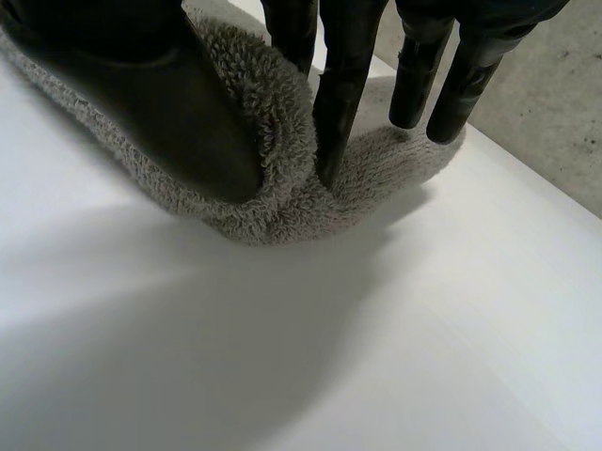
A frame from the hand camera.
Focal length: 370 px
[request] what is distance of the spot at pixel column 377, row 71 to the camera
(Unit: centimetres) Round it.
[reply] 65 centimetres
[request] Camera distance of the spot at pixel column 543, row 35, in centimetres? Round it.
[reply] 55 centimetres
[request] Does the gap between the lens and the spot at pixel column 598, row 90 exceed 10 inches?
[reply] yes
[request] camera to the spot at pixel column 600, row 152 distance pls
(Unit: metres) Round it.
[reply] 0.53 metres
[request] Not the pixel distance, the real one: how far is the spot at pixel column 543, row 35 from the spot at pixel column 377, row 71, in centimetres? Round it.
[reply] 25 centimetres
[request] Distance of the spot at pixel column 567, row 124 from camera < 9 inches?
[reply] no
